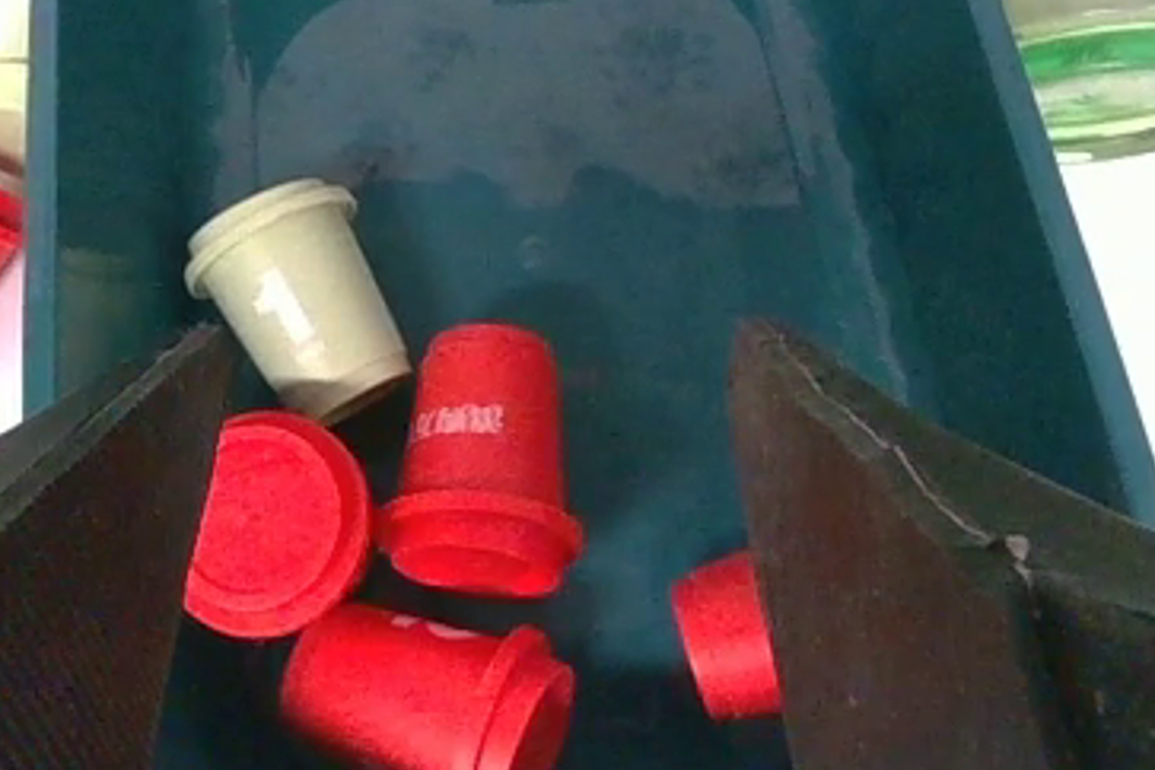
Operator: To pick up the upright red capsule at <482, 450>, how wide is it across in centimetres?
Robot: Approx. 2.8 cm
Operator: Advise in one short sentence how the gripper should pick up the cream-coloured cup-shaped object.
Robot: Grip it gently across its tapered sides, below the rim, so it doesn't slip or get crushed.
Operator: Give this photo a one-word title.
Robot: Capsules
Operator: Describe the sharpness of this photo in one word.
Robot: Soft
